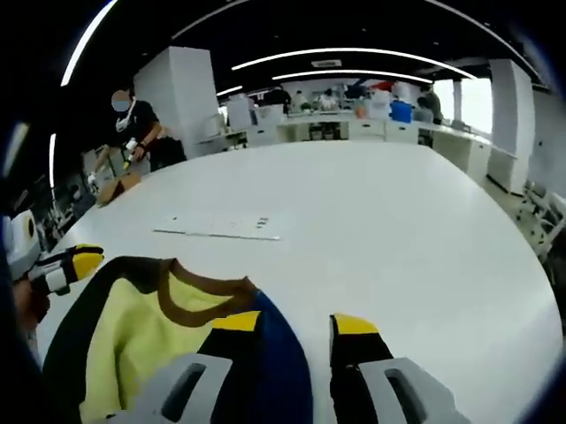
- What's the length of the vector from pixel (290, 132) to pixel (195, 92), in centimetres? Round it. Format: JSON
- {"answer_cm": 169}
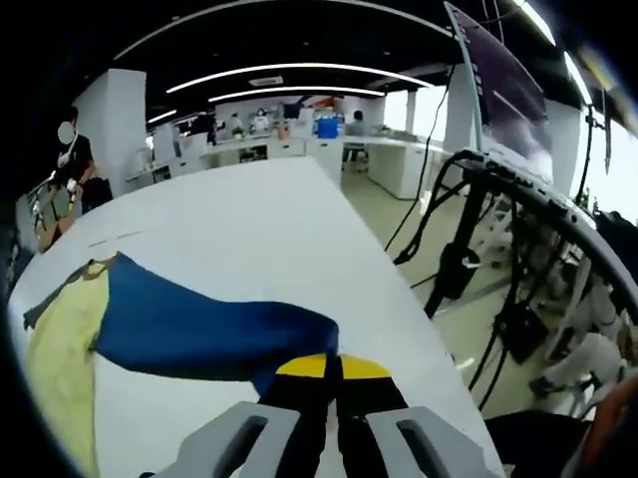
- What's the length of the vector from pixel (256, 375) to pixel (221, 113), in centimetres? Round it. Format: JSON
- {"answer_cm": 613}
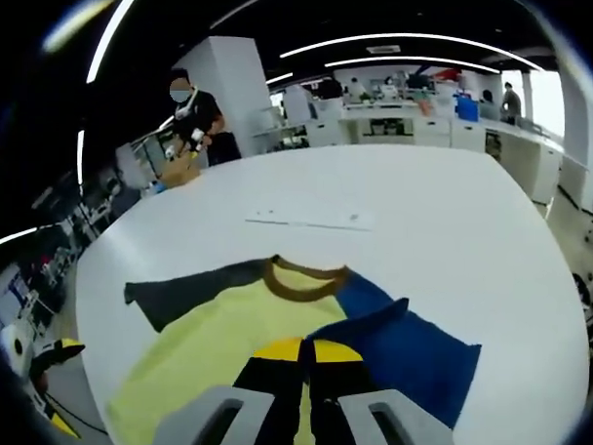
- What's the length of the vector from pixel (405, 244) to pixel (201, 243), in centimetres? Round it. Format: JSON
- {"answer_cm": 44}
